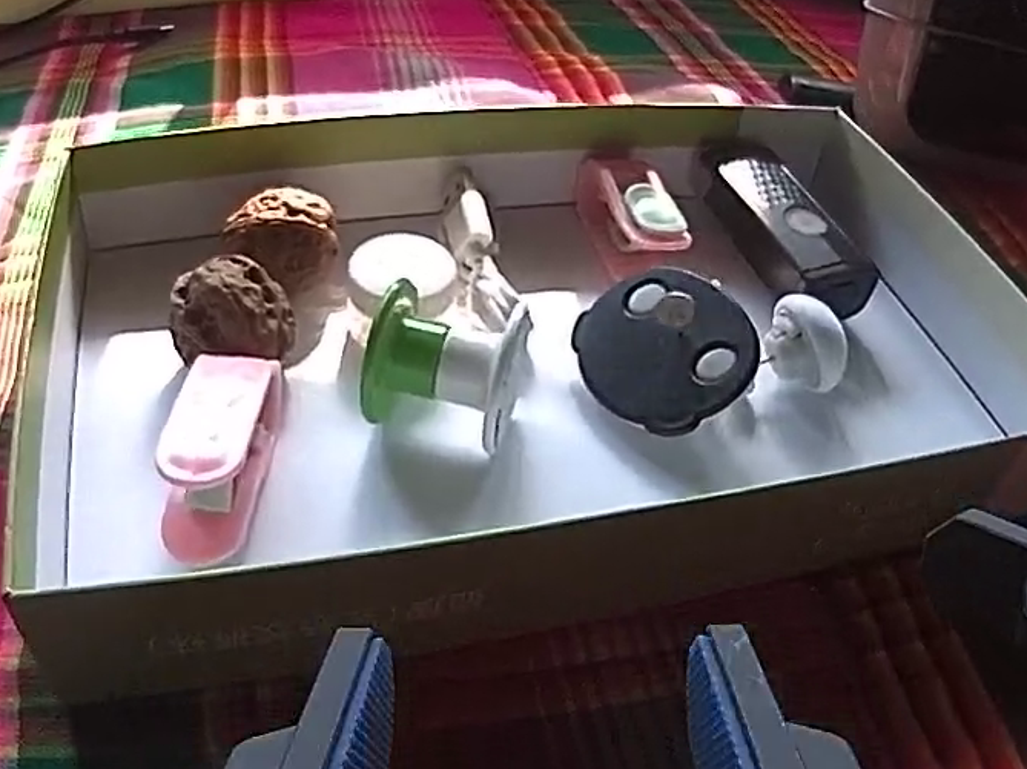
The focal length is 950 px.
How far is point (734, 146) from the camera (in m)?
0.29
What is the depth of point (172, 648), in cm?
15.2
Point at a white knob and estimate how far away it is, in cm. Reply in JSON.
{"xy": [812, 338], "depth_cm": 23.4}
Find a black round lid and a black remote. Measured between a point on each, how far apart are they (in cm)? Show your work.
Black round lid: pixel (667, 338), depth: about 22.6 cm
Black remote: pixel (782, 223), depth: about 26.2 cm
Offset across the image: about 5.3 cm
Depth offset = 26.2 - 22.6 = 3.6 cm
Total distance = sqrt(offset across the image^2 + depth offset^2) = sqrt(5.3^2 + 3.6^2) = 6.4 cm
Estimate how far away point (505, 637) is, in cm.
18.4
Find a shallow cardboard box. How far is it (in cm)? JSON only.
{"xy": [986, 476], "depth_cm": 19.5}
